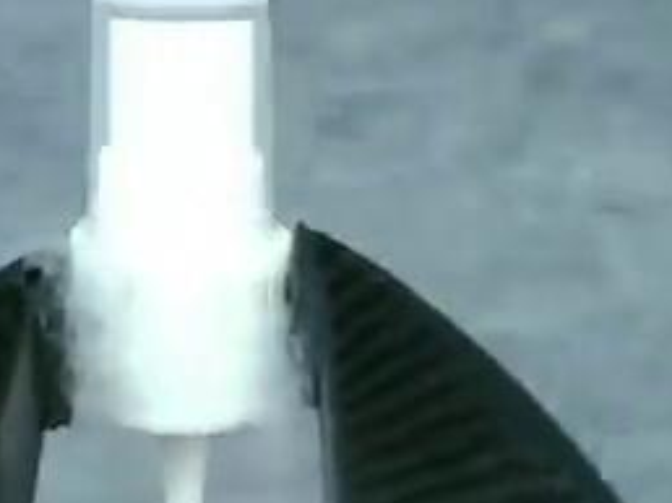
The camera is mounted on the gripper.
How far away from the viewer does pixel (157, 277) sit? 118 millimetres.
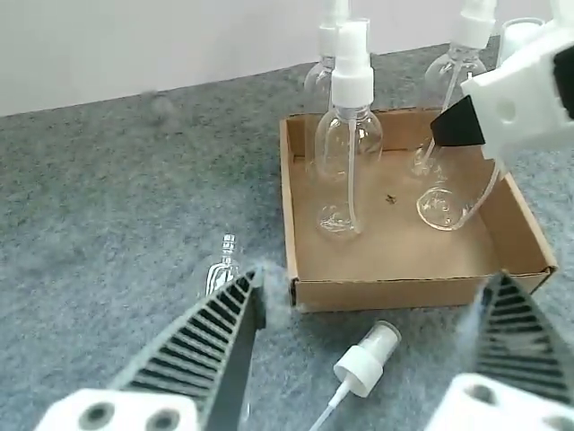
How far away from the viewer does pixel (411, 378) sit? 234 millimetres.
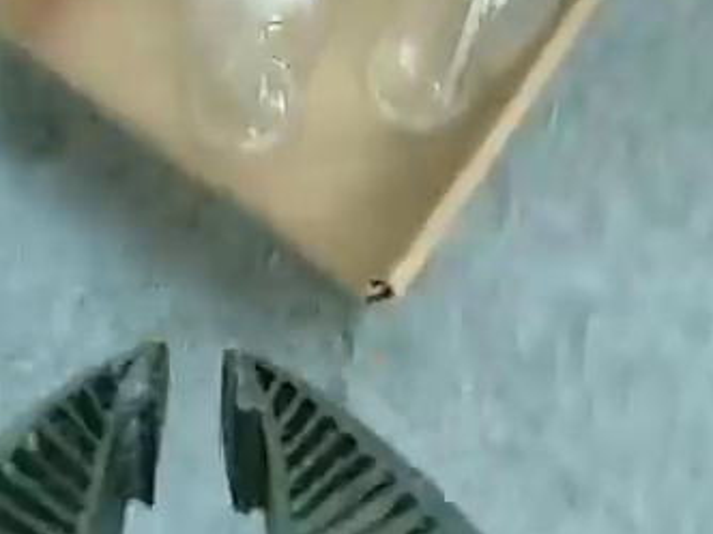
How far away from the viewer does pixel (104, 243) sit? 304 millimetres.
